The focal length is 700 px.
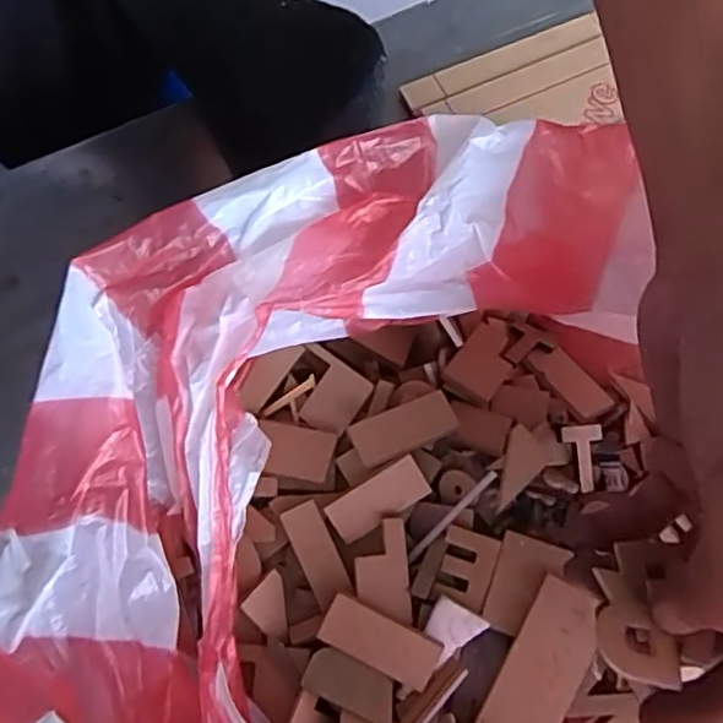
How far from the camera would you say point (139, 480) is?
0.768 feet

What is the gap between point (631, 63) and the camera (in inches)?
9.00

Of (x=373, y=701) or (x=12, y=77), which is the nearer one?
(x=373, y=701)

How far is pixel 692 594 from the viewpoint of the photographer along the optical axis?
7.11 inches

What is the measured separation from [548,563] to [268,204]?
0.536 feet

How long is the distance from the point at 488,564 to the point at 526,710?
0.051 m

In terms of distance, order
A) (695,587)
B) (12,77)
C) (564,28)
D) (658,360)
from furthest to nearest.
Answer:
(12,77)
(564,28)
(658,360)
(695,587)

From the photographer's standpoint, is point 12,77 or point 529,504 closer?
point 529,504

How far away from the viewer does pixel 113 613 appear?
0.231 metres

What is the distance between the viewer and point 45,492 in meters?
0.226

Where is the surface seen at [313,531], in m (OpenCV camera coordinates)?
(-0.018, 0.064, 0.267)

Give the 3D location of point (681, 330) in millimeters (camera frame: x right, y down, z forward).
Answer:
(90, -9, 199)

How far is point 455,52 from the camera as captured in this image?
401mm

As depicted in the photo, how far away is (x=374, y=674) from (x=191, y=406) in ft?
0.383

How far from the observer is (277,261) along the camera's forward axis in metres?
0.234

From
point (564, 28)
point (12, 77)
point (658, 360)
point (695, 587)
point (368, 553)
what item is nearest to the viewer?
point (695, 587)

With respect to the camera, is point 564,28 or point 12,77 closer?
point 564,28

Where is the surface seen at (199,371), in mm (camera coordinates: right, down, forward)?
(-54, 3, 232)

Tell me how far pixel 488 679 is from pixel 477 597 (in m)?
0.031

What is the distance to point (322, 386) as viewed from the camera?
0.948ft

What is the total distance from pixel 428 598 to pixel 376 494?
43 mm

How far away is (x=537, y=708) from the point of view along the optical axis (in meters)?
0.249

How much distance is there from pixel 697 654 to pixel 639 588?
0.022m
